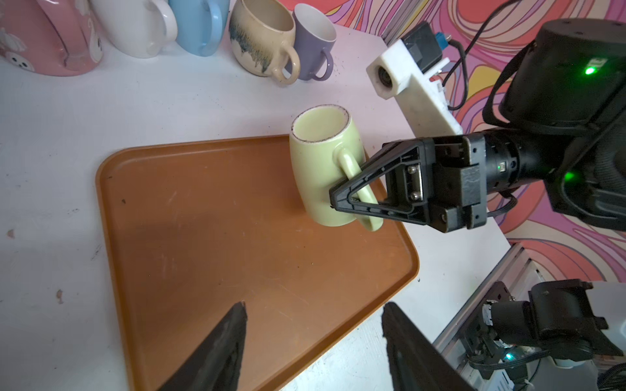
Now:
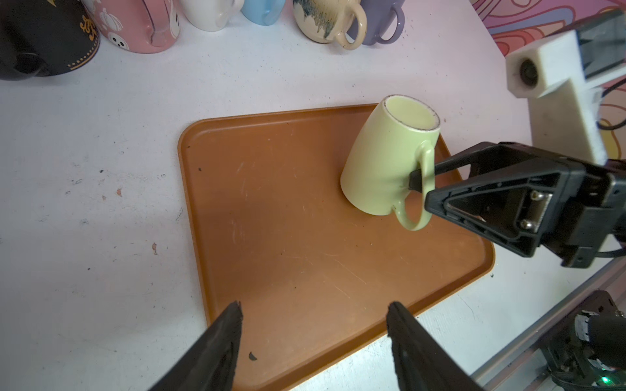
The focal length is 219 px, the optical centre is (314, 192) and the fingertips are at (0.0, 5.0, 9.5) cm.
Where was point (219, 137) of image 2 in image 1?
[147, 166]
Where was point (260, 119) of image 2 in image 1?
[195, 147]
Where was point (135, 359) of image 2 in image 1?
out of view
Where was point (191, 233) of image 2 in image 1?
[110, 274]
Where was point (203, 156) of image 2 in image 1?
[128, 187]
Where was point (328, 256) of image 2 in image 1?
[270, 281]
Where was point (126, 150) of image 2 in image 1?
[24, 184]
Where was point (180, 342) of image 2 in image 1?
out of view
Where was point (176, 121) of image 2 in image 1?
[95, 150]
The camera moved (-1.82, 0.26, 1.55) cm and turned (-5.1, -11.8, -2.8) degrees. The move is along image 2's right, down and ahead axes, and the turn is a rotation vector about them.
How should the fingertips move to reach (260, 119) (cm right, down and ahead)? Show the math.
In image 1: (195, 147)
Lens distortion: small, but non-square pixels can throw off triangulation
Depth ~ 27.6 cm
Right of the camera ~ -6.7 cm
Down from the camera ~ -8.6 cm
Offset = (right, down, depth) - fingertips = (-6.7, -8.6, 27.6) - (0.0, 5.0, 9.5) = (-6.7, -13.6, 18.1) cm
Between the fingers? no
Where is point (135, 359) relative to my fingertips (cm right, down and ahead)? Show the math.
In image 1: out of view, so can't triangulate
Depth ~ 18.0 cm
Right of the camera ~ -14.7 cm
Down from the camera ~ 12.9 cm
Offset = (right, down, depth) - fingertips = (-14.7, 12.9, 18.0) - (0.0, 5.0, 9.5) = (-14.7, 7.9, 8.5) cm
Between the fingers? no
